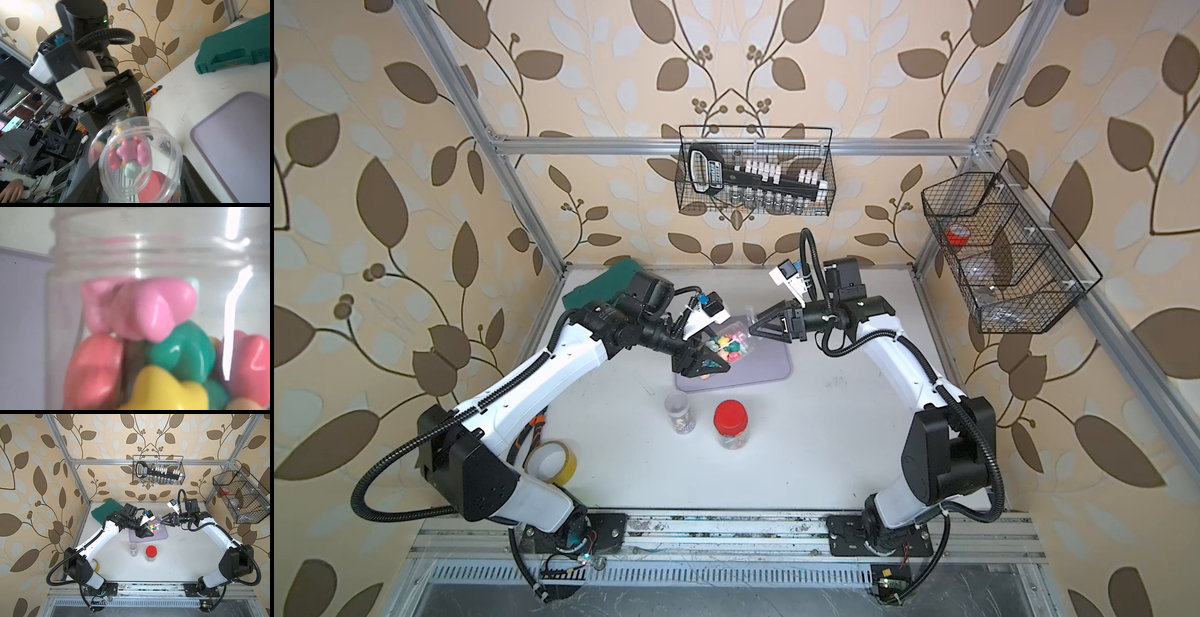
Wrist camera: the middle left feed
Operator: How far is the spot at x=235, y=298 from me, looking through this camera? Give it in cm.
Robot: 6.8
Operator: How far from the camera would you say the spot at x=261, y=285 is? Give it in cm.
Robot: 7.6
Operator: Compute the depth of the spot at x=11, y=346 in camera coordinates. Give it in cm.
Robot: 34.0
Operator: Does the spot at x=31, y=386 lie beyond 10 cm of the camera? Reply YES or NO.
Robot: YES
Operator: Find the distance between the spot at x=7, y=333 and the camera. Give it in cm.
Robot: 34.3
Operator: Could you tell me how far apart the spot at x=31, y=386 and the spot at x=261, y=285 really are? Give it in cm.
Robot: 30.4
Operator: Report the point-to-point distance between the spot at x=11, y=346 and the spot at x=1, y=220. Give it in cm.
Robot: 16.0
